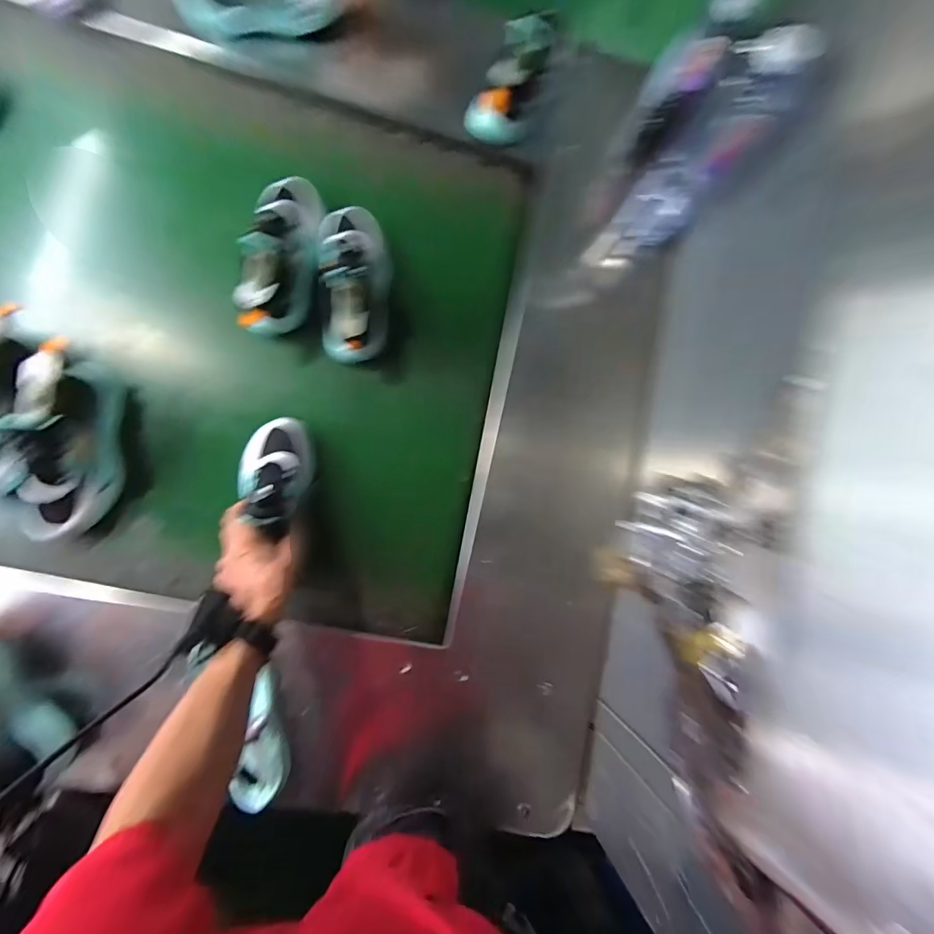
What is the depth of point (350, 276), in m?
0.576
